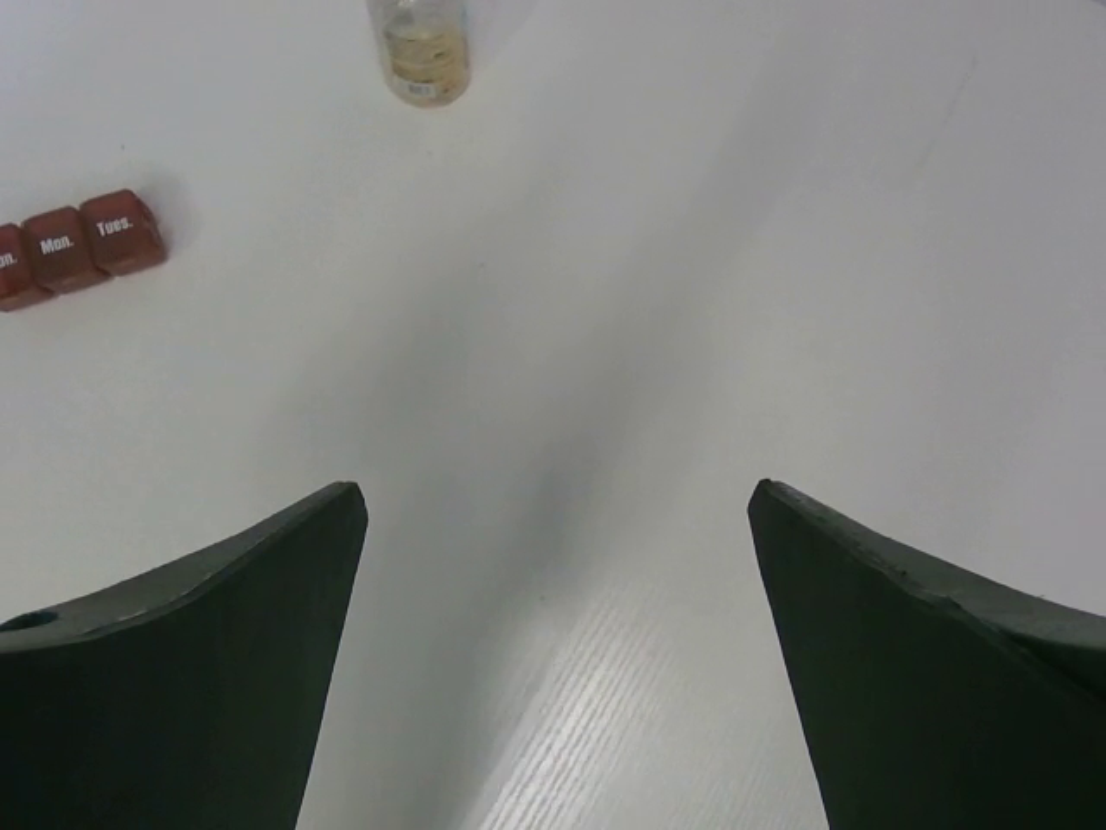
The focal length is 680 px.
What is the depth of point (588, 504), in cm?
35.2
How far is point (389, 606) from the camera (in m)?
0.334
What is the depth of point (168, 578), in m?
0.091
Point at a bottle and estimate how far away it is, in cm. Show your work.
Location: (420, 33)
Edge pixels: (382, 56), (467, 47)
Size in pixels = sqrt((467 - 382)^2 + (56 - 47)^2) = 85 px
True size ≈ 4.5 cm
Depth = focal length * true size / size in pixels = 680 * 4.5 / 85 = 36.0 cm
